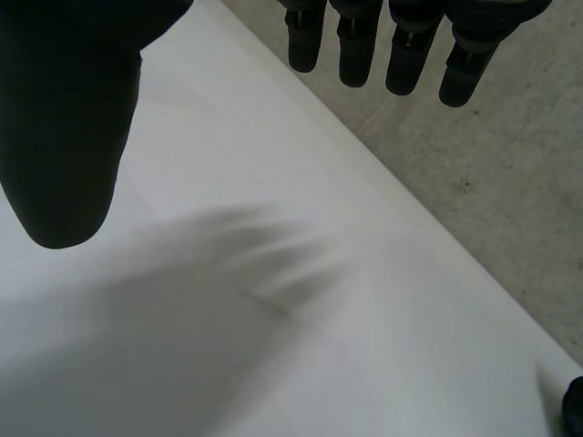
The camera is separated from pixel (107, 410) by 12.6 centimetres.
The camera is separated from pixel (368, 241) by 36.2 centimetres.
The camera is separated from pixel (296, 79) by 74.4 centimetres.
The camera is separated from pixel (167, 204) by 21.9 centimetres.
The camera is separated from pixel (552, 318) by 55.4 centimetres.
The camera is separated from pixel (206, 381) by 15.5 centimetres.
